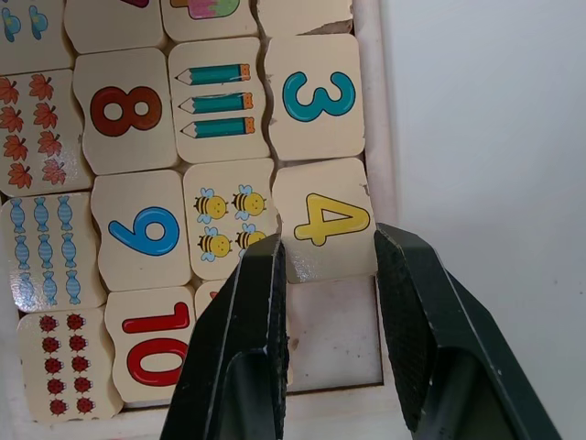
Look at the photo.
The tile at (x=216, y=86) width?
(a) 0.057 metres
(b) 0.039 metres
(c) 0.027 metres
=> c
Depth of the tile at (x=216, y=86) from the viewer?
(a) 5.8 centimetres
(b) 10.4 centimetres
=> b
